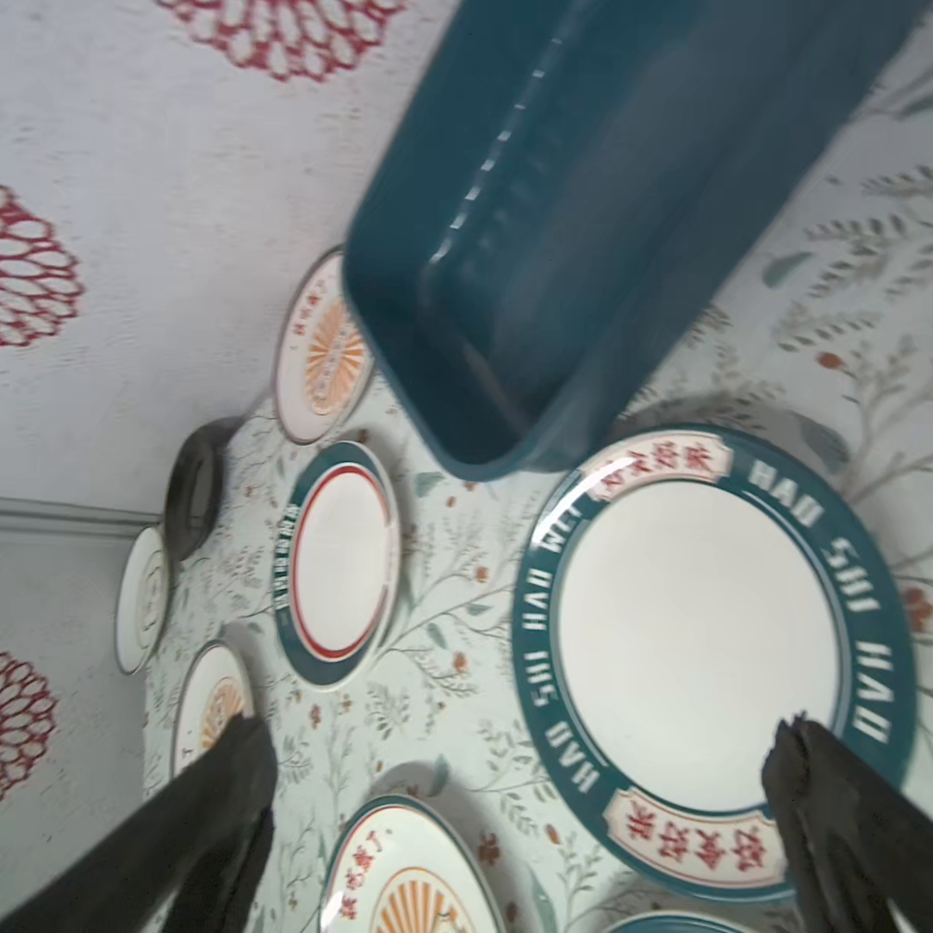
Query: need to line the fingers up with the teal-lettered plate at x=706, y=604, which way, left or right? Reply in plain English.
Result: Going by the photo, right.
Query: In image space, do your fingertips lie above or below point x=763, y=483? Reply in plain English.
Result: The fingertips appear below point x=763, y=483 in the photo.
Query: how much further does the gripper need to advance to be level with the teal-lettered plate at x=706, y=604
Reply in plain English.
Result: I'd say 12.3 cm.
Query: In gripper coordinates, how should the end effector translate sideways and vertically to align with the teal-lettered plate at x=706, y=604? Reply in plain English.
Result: Move 8.2 cm to the right and 7.9 cm down.
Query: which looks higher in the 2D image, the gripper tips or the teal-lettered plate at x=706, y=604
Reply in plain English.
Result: The teal-lettered plate at x=706, y=604 is higher in the 2D image.
